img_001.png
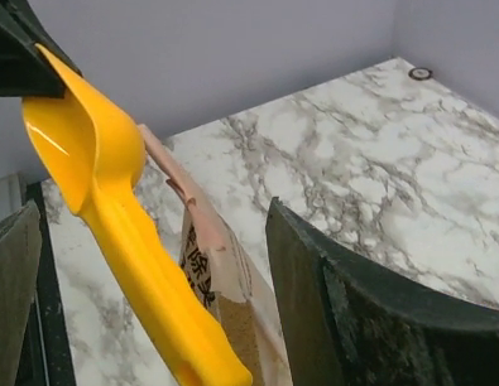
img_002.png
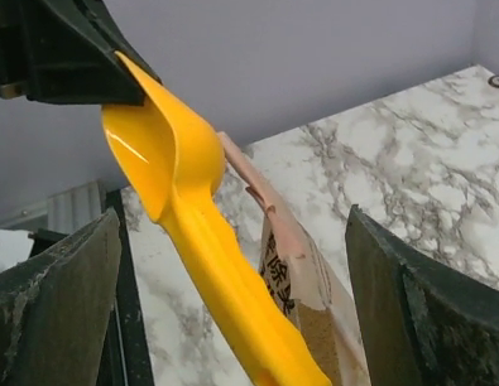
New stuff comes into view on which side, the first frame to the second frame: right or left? left
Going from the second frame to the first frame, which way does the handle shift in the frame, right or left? left
